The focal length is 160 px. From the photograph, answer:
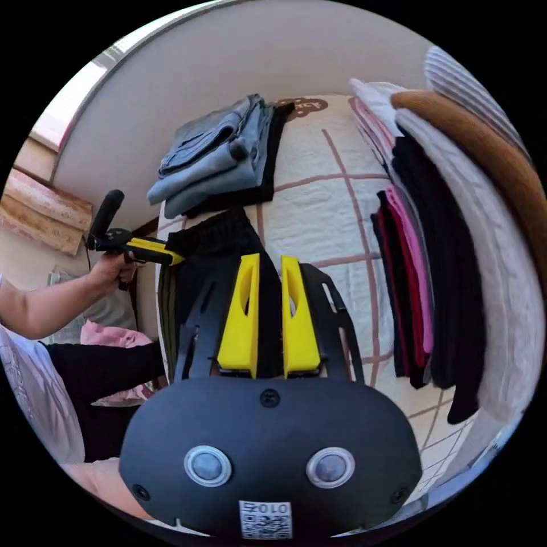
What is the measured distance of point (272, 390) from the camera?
0.048 meters

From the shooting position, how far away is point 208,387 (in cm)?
4.7

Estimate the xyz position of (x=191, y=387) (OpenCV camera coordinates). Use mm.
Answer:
(-29, 40, 46)

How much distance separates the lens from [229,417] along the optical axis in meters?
0.040

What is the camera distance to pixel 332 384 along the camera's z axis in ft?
0.155

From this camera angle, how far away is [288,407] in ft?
0.140

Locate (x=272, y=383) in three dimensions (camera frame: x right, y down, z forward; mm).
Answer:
(0, 36, 49)

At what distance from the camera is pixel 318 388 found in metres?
0.047

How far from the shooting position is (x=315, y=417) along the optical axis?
0.039m

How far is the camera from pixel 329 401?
4.3 cm

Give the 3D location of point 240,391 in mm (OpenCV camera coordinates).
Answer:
(-11, 39, 46)

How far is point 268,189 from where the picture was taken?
253 mm
